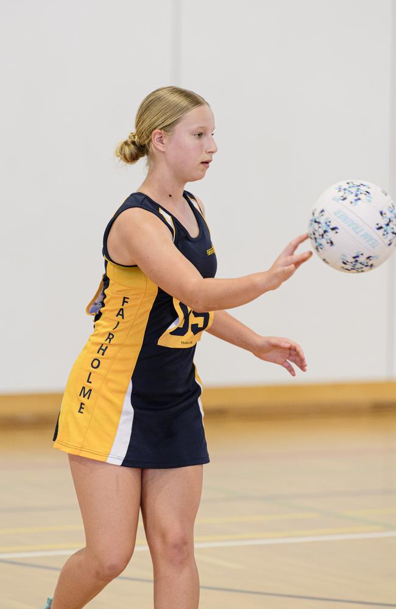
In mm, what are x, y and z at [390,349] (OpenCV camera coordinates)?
(1550, 361, 18250)

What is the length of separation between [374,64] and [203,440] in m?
12.2

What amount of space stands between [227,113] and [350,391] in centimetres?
262

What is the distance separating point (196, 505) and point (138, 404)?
1.02 ft

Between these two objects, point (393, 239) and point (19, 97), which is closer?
point (393, 239)

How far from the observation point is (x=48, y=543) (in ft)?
30.6

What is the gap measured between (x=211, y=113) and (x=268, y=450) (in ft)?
26.9

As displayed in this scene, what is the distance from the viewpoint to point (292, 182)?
17.5 metres

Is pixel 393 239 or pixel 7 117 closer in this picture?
pixel 393 239

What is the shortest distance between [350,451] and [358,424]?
96.4 inches

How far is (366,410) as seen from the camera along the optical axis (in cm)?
1802

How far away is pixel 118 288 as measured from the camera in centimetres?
598

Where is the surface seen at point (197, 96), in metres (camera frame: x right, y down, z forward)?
(0.00, -0.56, 6.13)

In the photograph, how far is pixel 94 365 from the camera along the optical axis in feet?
19.9

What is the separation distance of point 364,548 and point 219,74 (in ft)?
27.0

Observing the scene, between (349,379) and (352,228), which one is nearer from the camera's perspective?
(352,228)

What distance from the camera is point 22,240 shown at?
15.8 m

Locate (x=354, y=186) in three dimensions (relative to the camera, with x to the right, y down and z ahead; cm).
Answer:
(40, -30, 579)

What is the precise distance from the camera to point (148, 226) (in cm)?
571

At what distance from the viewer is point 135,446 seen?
19.5ft

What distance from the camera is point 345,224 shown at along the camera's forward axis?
5.56 m
